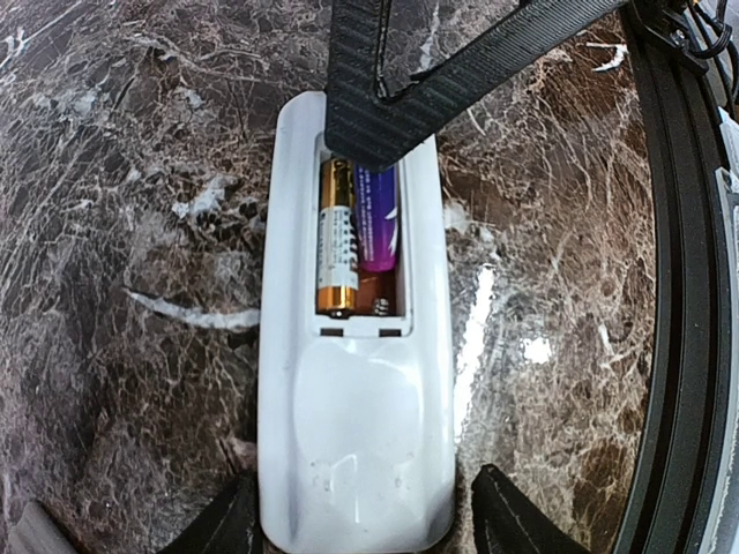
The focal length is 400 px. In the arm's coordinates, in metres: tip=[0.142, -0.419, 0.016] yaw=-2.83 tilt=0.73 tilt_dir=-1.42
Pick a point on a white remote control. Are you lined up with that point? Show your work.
White remote control: pixel (352, 392)
Where the gripper would land if lowered vertically: (369, 488)
Error right in the image ≈ -0.006 m
Error up in the image ≈ 0.025 m
Image right, in the arm's axes = (cos(yaw), sin(yaw)) = (cos(-2.83), sin(-2.83)) = (-0.952, -0.307)
Image up, in the arm's axes = (-sin(yaw), cos(yaw)) = (0.307, -0.952)
Move = error right × image right + error up × image up = -0.006 × (-0.952, -0.307) + 0.025 × (0.307, -0.952) = (0.013, -0.022) m
Target = tip + move = (0.142, -0.419) + (0.013, -0.022) = (0.155, -0.441) m
Length of the move = √(0.013² + (-0.022)²) = 0.026 m
Lined up (within 0.02 m)? 0.026 ≥ 0.02, so no
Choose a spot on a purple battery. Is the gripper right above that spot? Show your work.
Purple battery: pixel (377, 219)
Where the gripper would land if lowered vertically: (369, 488)
Error right in the image ≈ 0.001 m
Error up in the image ≈ 0.067 m
Image right, in the arm's axes = (cos(yaw), sin(yaw)) = (cos(-2.83), sin(-2.83)) = (-0.952, -0.307)
Image up, in the arm's axes = (-sin(yaw), cos(yaw)) = (0.307, -0.952)
Move = error right × image right + error up × image up = 0.001 × (-0.952, -0.307) + 0.067 × (0.307, -0.952) = (0.020, -0.064) m
Target = tip + move = (0.142, -0.419) + (0.020, -0.064) = (0.162, -0.483) m
Length of the move = √(0.020² + (-0.064)²) = 0.067 m
Lined up (within 0.02 m)? 0.067 ≥ 0.02, so no
